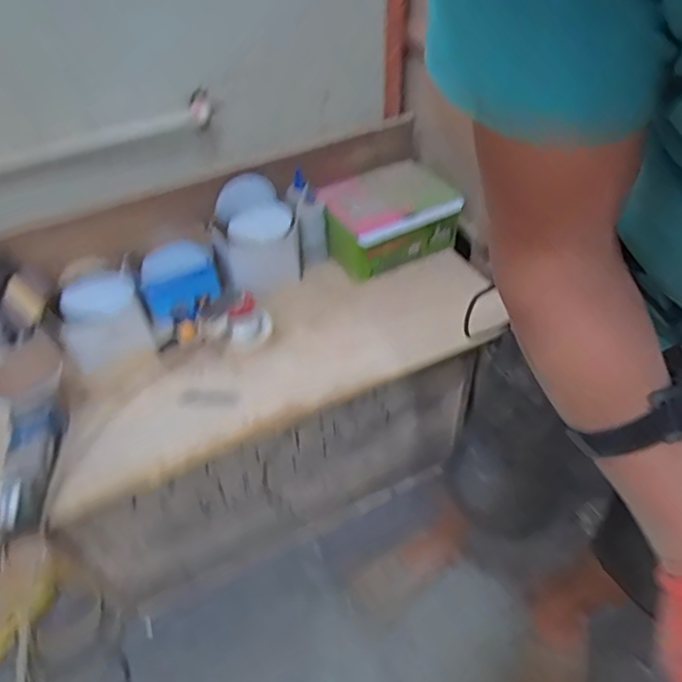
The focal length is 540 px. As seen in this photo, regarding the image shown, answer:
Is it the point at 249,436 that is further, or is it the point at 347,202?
the point at 347,202

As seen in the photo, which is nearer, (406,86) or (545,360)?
(545,360)

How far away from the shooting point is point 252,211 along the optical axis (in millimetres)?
1019

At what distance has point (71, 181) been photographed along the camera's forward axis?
0.956 m

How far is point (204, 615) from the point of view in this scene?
104.5 cm

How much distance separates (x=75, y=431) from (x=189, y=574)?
416 millimetres

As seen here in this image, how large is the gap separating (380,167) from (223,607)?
95.5cm

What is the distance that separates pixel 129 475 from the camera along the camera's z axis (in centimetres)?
79.3

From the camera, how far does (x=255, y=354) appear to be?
3.111 feet

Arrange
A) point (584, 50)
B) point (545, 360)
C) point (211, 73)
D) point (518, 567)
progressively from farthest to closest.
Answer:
point (518, 567)
point (211, 73)
point (545, 360)
point (584, 50)

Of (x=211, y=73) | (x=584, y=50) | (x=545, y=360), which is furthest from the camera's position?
(x=211, y=73)

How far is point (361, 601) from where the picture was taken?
1099 millimetres

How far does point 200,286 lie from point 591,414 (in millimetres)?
757

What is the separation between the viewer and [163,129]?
980mm

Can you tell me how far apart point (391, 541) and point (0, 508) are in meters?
0.758

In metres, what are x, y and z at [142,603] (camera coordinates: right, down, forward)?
(-0.404, 0.534, 1.066)

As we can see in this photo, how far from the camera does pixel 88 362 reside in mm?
893

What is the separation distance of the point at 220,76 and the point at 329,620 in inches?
42.08

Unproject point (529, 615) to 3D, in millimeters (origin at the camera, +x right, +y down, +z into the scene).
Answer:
(374, 546, 1050)

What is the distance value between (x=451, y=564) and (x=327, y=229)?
74.5 cm

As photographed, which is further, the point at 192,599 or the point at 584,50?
the point at 192,599

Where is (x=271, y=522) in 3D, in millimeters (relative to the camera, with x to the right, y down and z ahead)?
(-146, 384, 1119)

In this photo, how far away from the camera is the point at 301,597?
109.2cm
